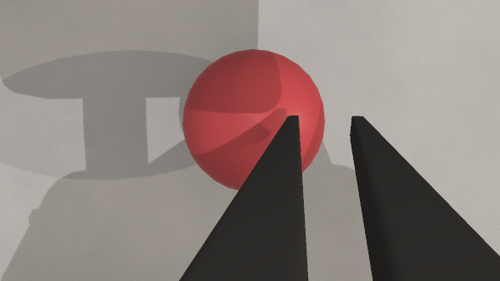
Prompt: Would you say the ball near (249, 113) is less than 9 mm from the gripper's fingertips?
Response: No.

Prompt: Is point (357, 206) on the left or right of the gripper as seen in the photo? Tell me briefly.
Response: Right, as far as I can tell.

Prompt: What advance is still needed to bring the fingertips level with point (357, 206) in mm? Tell me briefly.
Response: Roughly 30 mm.

Prompt: Along the gripper's pointing direction, how far is the fingertip plane from point (458, 156) in mm? Tell me briefly.
Response: Close to 42 mm.

Prompt: Relative to the gripper, how far over to the left or right is point (458, 156) in mm? Tell me briefly.
Response: Should be 53 mm right.

